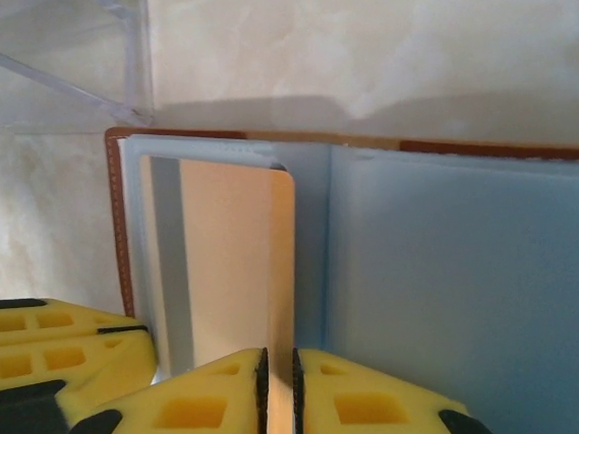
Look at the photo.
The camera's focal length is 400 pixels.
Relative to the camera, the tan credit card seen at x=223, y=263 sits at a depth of 9.9 centimeters.
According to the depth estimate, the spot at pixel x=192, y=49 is 11.3 centimeters from the camera.
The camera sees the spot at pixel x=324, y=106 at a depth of 9.4 centimeters.
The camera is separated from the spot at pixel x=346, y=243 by 7.9 centimeters.
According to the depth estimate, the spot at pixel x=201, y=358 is 11.3 centimeters from the camera.
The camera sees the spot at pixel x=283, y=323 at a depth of 9.1 centimeters.
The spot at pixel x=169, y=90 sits 12.1 centimeters from the camera.
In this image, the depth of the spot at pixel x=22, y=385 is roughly 9.4 centimeters.
